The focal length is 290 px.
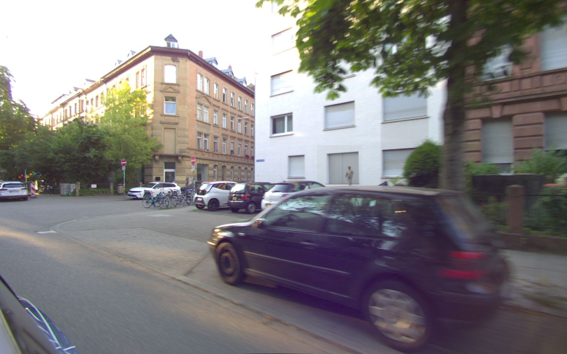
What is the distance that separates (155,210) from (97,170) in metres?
15.0

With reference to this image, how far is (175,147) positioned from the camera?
31.9 m

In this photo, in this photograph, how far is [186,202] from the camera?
61.7 feet

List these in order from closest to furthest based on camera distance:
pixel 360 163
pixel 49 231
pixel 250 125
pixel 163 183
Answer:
pixel 49 231, pixel 360 163, pixel 163 183, pixel 250 125

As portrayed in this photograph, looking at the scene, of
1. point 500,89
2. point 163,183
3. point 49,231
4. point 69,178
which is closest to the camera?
point 500,89

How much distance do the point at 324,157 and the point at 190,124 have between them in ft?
67.6

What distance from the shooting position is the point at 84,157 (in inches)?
1021

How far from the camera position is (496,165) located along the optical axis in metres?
11.2

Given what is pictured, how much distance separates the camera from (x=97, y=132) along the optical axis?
26613mm

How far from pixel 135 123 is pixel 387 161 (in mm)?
23693

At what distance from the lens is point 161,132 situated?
31647mm

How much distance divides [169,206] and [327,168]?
9514mm

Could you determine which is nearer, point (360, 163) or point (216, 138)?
point (360, 163)

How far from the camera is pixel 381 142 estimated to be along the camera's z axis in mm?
15081

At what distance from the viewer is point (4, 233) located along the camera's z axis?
873 centimetres

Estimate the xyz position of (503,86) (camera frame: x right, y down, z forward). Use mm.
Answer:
(2883, -1118, 3780)

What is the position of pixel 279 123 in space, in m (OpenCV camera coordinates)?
(0.01, -3.50, 20.20)

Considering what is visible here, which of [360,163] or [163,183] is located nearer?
[360,163]

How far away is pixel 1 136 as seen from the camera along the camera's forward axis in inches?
1378

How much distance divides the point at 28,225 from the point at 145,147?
18412 millimetres

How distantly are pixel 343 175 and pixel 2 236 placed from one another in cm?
1421

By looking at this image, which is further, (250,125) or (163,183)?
(250,125)

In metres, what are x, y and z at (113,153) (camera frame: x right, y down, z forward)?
(-15.72, -2.05, 28.05)
